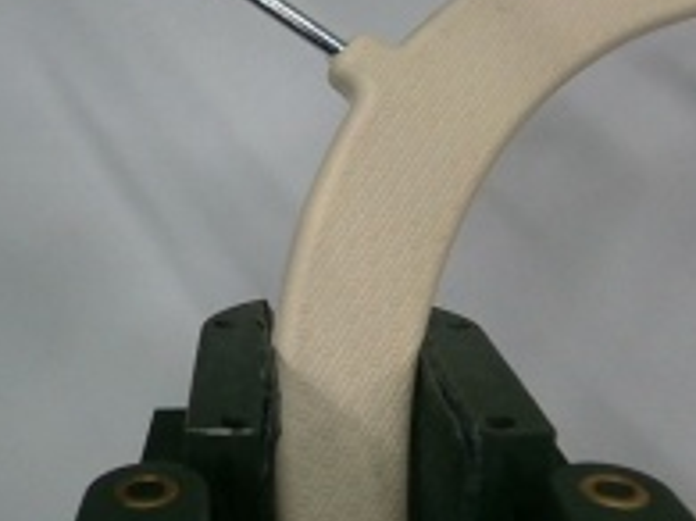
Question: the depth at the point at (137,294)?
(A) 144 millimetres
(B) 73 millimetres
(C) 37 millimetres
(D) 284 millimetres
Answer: (A)

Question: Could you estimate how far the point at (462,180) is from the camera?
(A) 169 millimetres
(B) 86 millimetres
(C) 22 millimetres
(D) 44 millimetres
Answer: (B)

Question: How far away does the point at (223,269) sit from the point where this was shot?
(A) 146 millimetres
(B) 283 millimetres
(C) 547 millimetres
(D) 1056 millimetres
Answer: (A)

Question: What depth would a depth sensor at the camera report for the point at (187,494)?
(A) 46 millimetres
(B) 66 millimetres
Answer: (B)

